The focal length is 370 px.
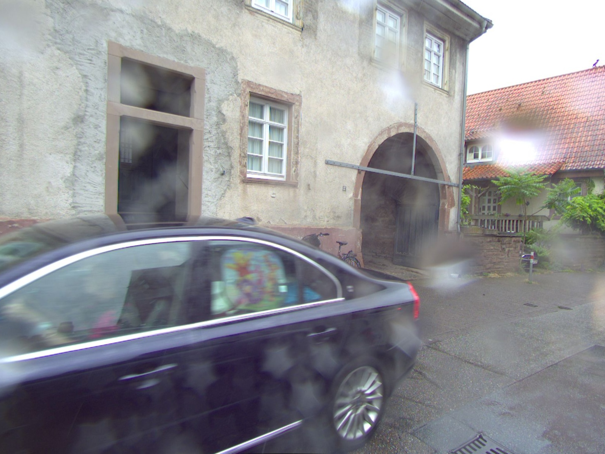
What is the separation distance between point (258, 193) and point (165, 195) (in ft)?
6.98

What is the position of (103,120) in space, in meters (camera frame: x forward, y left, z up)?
(5.15, 2.82, 1.45)

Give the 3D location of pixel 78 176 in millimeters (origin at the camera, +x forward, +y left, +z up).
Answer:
(4973, 3088, 671)

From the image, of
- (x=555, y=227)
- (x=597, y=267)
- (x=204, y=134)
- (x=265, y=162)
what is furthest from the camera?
(x=555, y=227)

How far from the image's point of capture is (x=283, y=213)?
726 centimetres

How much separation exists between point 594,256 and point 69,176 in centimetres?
1884

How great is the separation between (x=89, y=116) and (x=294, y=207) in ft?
12.6

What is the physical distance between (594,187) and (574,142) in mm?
2534

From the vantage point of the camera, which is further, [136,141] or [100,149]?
[136,141]

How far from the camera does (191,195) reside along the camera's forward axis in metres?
6.03

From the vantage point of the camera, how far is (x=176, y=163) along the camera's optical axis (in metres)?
7.47

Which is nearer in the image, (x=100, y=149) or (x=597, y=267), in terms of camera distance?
(x=100, y=149)

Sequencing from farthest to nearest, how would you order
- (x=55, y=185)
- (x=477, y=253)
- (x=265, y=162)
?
(x=477, y=253), (x=265, y=162), (x=55, y=185)

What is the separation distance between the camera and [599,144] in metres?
17.7

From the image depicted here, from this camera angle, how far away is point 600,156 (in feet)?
56.8

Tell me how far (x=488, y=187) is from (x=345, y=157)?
601 inches

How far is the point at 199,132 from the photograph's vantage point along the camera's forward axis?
6.04 metres

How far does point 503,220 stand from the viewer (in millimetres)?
19738

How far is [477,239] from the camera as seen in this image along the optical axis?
471 inches

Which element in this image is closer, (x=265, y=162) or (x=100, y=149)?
(x=100, y=149)

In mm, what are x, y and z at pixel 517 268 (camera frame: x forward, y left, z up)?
(13153, -7352, -1354)

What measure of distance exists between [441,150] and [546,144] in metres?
11.9

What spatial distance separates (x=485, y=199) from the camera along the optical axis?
68.0ft
